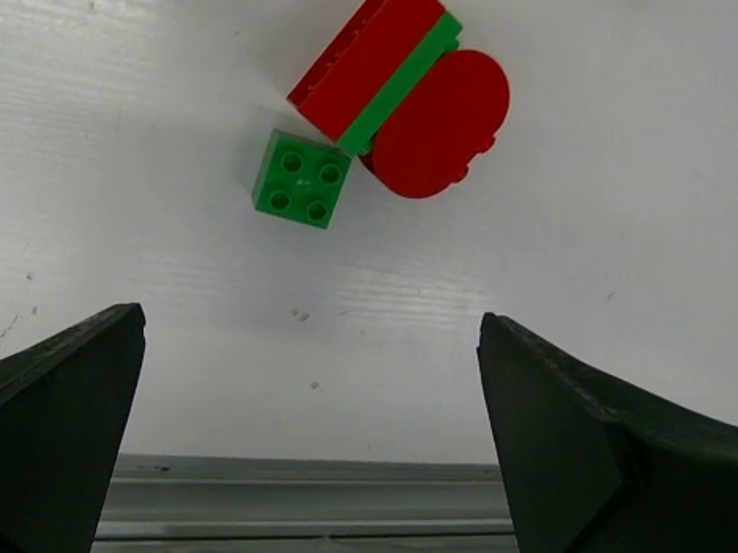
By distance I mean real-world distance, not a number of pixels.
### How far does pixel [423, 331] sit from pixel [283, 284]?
76 millimetres

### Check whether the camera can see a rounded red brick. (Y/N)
Y

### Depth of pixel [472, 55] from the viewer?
232 millimetres

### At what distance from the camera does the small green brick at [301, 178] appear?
245 millimetres

